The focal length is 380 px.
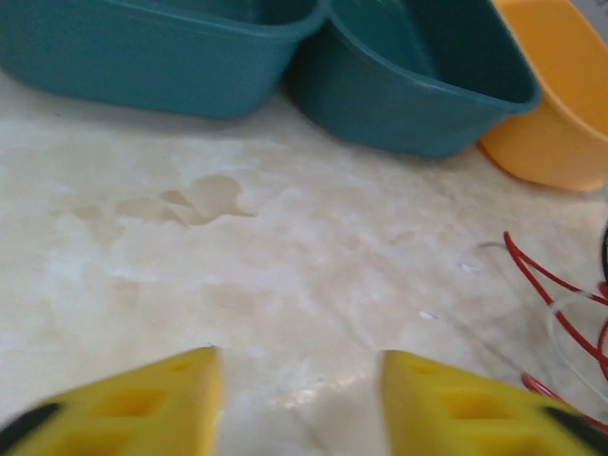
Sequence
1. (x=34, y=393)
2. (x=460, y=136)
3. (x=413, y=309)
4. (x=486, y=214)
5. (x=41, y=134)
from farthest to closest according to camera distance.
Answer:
(x=486, y=214) → (x=460, y=136) → (x=413, y=309) → (x=41, y=134) → (x=34, y=393)

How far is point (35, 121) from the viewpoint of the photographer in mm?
166

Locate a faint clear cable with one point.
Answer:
[550,324]

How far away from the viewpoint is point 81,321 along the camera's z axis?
0.446 ft

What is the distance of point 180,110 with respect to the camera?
0.605ft

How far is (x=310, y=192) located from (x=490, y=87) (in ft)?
0.553

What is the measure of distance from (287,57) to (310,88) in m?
0.040

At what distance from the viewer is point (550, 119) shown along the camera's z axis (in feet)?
0.810

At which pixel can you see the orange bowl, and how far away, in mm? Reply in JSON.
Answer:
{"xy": [551, 104], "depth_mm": 242}

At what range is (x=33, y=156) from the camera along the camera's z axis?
158mm

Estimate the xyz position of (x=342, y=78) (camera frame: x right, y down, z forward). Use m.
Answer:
(0.023, -0.080, 0.194)

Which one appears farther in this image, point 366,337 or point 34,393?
point 366,337

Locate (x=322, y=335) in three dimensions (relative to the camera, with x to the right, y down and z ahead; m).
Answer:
(0.011, 0.048, 0.171)

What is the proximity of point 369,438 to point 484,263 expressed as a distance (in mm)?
139

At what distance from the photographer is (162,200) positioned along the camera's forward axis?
0.565 feet

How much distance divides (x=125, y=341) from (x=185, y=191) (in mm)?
73

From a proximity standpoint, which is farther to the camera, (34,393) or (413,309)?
(413,309)

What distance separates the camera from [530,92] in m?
0.235

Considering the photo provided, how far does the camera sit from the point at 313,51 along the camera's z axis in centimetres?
19.9
